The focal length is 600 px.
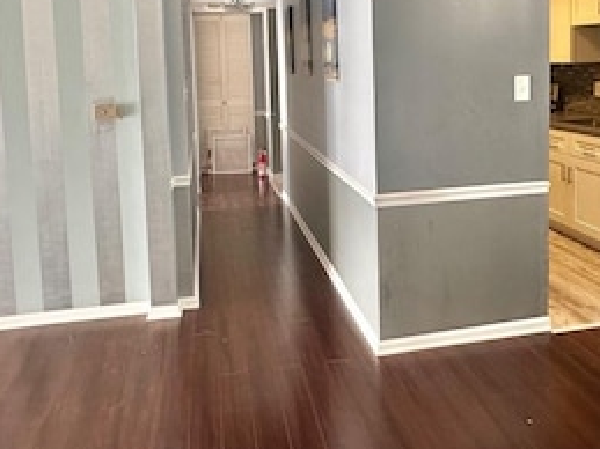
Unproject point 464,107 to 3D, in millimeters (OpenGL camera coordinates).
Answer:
(818, 594, -2814)

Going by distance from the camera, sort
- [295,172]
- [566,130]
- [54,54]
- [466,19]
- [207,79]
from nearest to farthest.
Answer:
1. [466,19]
2. [54,54]
3. [566,130]
4. [295,172]
5. [207,79]

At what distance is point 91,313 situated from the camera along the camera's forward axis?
364 centimetres

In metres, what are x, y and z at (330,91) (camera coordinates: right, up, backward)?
(0.20, 0.88, -3.69)

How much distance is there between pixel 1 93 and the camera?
3275mm

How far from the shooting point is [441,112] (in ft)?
9.18

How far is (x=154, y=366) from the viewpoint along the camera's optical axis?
3.06 m

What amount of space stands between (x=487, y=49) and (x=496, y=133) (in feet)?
1.38

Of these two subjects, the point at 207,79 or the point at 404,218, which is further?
the point at 207,79

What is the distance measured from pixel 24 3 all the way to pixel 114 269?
1558mm

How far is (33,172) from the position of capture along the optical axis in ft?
11.2

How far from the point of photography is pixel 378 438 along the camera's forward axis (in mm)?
2419

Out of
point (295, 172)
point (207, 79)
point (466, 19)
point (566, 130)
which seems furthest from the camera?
point (207, 79)

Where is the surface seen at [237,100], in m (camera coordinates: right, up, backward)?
(-0.79, 1.68, -7.66)

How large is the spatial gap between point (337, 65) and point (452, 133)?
0.88m

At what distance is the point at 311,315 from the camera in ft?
11.5

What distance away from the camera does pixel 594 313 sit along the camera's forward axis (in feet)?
10.8

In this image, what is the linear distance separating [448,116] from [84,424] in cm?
204

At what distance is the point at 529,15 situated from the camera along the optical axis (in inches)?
108

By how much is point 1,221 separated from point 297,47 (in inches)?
105

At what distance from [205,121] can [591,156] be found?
494 cm

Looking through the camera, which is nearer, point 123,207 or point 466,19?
point 466,19

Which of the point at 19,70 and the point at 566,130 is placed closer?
the point at 19,70
